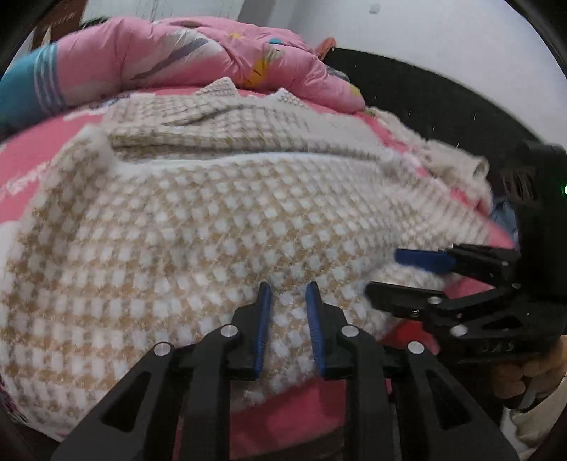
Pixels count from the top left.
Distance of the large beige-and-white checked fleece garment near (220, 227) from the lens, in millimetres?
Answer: 112 mm
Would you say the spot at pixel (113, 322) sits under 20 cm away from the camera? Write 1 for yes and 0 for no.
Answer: 1
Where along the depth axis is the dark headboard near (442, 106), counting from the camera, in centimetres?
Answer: 58.4 cm
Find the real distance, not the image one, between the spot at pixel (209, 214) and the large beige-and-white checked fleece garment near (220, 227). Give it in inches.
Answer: 0.4 in
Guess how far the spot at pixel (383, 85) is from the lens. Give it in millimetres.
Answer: 844 mm
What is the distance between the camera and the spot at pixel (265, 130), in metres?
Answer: 0.179 m
